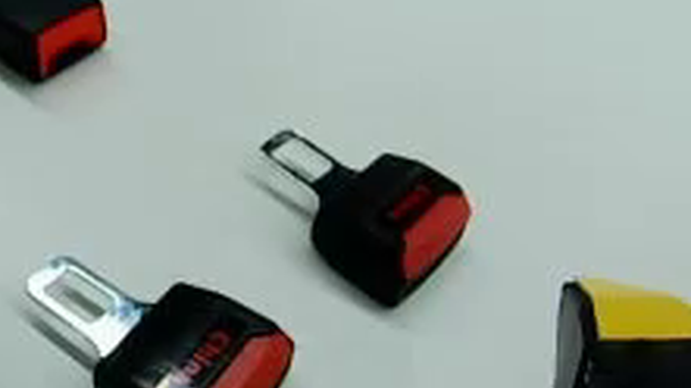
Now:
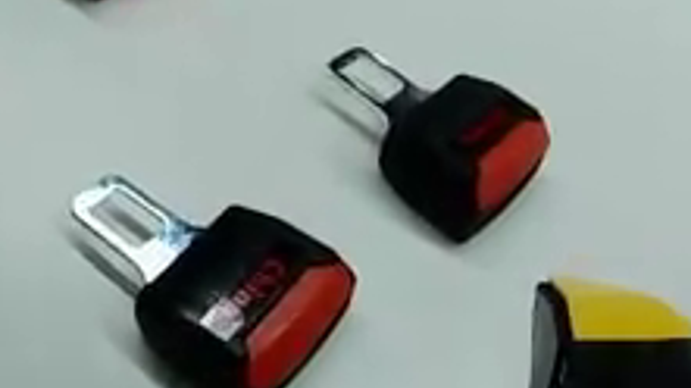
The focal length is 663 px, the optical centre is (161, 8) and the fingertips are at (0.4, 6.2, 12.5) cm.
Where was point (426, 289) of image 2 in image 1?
[359, 355]
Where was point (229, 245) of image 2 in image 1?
[178, 319]
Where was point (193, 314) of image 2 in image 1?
[148, 383]
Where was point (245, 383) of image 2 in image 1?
out of view
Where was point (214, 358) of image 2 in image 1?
out of view
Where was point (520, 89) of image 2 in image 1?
[440, 166]
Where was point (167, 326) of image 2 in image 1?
out of view
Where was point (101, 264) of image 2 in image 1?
[58, 340]
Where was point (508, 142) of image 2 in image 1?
[431, 215]
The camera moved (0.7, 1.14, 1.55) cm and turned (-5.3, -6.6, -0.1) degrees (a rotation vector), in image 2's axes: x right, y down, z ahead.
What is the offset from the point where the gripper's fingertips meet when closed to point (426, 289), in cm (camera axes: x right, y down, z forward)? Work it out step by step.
Same point in image 1: (359, 355)
Lens distortion: too large to triangulate
Estimated depth ≈ 18.0 cm
Right of the camera ≈ 8.2 cm
Down from the camera ≈ 8.7 cm
From the fingertips = (right, down, depth) − fingertips = (8.2, 8.7, 18.0) − (0.4, 6.2, 12.5) = (7.8, 2.5, 5.5) cm
Between the fingers? no
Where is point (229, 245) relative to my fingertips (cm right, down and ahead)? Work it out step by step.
Same point in image 1: (178, 319)
Lens distortion: too large to triangulate
Estimated depth ≈ 17.0 cm
Right of the camera ≈ 1.8 cm
Down from the camera ≈ 6.4 cm
From the fingertips = (right, down, depth) − fingertips = (1.8, 6.4, 17.0) − (0.4, 6.2, 12.5) = (1.4, 0.2, 4.5) cm
Between the fingers? no
